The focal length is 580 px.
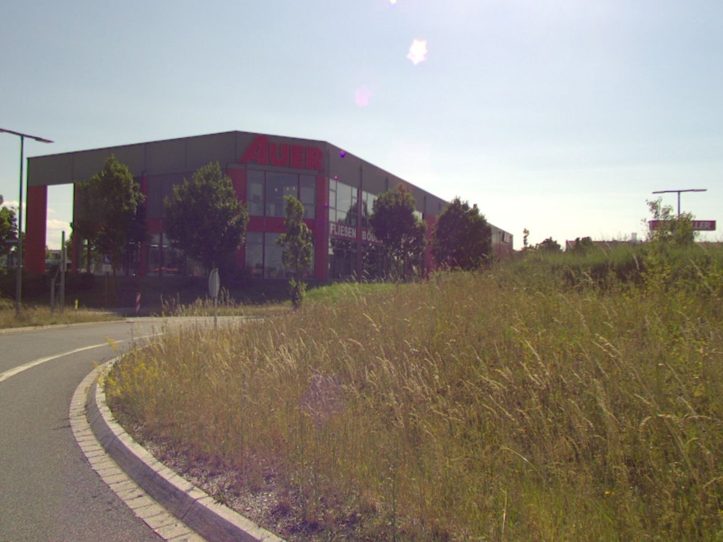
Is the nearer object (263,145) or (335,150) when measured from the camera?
(263,145)

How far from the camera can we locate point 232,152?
137 feet

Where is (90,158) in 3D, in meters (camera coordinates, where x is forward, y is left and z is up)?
(47.27, 23.11, 9.38)

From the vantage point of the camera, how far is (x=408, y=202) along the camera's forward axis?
40606mm

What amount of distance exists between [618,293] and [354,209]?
4434 cm

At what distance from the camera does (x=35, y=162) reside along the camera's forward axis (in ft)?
163

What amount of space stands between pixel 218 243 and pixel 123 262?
992cm

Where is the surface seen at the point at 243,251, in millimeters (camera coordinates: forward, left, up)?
(41835, 8711, 1421)

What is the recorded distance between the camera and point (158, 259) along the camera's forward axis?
44.0 meters

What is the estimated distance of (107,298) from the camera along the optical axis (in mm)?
37207

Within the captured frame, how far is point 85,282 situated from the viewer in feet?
130

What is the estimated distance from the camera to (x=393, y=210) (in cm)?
4093

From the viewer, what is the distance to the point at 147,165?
44.8 m

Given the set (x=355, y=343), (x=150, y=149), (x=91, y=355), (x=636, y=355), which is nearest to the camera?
(x=636, y=355)

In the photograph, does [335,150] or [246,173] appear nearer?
[246,173]

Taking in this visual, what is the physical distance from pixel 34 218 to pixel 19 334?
38.3 meters

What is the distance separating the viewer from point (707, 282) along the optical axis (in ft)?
25.9

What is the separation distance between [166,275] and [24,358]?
122 feet

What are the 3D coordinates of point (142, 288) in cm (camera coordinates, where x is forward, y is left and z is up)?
(4070, 1586, -125)

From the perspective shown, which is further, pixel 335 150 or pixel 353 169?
pixel 353 169

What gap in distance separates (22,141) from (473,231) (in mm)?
46405

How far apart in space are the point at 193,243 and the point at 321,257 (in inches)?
533

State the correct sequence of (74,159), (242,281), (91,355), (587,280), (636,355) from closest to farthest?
1. (636,355)
2. (587,280)
3. (91,355)
4. (242,281)
5. (74,159)
